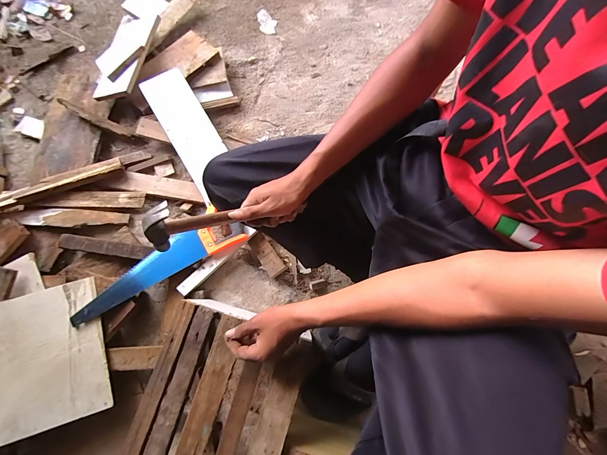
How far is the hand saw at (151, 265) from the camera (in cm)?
66.1
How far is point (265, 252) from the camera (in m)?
0.713
